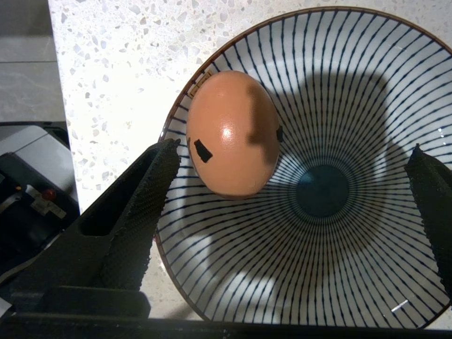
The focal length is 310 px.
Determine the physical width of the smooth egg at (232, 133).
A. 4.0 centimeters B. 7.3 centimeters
A. 4.0 centimeters
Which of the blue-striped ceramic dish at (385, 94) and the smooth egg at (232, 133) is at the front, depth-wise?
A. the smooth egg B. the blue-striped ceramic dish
A. the smooth egg
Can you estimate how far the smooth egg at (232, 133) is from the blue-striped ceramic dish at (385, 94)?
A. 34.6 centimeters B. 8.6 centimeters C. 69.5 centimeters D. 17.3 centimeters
B. 8.6 centimeters
